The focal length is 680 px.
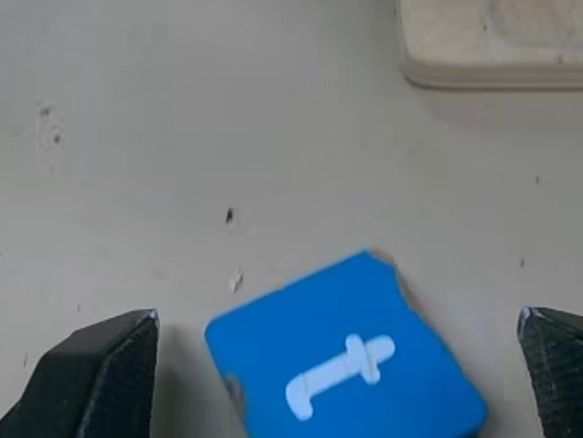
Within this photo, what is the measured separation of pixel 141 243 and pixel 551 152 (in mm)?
75

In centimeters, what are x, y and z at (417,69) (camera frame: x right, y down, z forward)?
(2.4, -2.8, 13.2)

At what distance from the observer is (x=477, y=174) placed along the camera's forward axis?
0.400 ft

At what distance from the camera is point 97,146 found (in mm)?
128

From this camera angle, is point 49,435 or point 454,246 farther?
point 454,246

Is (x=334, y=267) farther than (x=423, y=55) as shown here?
No

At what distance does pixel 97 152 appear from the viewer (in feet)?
0.420

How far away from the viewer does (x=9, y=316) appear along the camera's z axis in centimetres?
11.0

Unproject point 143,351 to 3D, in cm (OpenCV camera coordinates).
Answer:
(-2.1, 1.9, 9.5)

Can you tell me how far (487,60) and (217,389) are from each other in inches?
3.10

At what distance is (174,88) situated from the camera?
0.135 metres

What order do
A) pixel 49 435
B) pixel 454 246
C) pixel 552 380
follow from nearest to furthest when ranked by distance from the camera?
pixel 49 435
pixel 552 380
pixel 454 246

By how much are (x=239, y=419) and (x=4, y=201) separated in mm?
60

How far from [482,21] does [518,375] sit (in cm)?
7.2

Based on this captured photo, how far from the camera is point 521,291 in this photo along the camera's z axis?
0.360 ft

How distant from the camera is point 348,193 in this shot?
12.1 centimetres

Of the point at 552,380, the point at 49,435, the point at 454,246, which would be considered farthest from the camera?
the point at 454,246

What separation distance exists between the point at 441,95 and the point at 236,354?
6.6cm

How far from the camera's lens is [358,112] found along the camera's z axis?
130 millimetres

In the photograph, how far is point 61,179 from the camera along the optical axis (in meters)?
0.125

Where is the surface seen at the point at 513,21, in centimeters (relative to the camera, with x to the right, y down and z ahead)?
(4.4, -3.9, 13.8)

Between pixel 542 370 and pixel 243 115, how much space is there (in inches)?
2.76

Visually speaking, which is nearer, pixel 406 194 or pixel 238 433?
pixel 238 433
